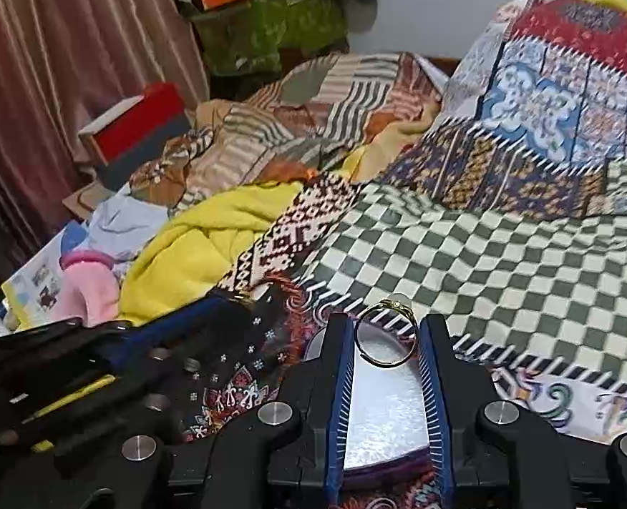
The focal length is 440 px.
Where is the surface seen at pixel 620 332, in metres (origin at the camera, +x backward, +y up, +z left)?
(-0.210, -0.050, -0.176)

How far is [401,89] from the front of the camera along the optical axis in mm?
913

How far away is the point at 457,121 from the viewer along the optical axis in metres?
0.507

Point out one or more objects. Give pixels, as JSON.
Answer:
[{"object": "gold ring", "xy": [386, 336]}]

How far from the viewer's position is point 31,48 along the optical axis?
1223 millimetres

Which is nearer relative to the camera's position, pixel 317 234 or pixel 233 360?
pixel 233 360

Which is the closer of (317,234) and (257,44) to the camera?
(317,234)

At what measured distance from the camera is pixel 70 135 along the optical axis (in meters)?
1.448

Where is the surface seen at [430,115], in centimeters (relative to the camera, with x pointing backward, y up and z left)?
(-64.5, 21.5, -17.8)

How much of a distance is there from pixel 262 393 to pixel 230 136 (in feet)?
2.182

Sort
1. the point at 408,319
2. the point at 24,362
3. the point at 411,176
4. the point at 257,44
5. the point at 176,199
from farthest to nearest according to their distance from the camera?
the point at 257,44 > the point at 176,199 > the point at 411,176 > the point at 408,319 > the point at 24,362

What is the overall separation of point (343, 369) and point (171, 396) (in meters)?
0.064

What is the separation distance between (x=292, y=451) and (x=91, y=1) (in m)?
1.808

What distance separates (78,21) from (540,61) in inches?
62.22

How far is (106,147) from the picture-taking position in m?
1.002

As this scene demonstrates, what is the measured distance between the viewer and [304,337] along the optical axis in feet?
0.956

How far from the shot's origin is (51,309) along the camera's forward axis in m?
0.700

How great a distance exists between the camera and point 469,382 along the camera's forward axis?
89 millimetres
